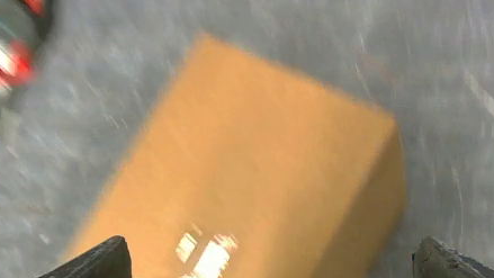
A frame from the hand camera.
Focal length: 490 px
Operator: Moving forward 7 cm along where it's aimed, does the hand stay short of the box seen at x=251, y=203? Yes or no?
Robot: No
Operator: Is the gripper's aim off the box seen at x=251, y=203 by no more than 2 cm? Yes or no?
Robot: No
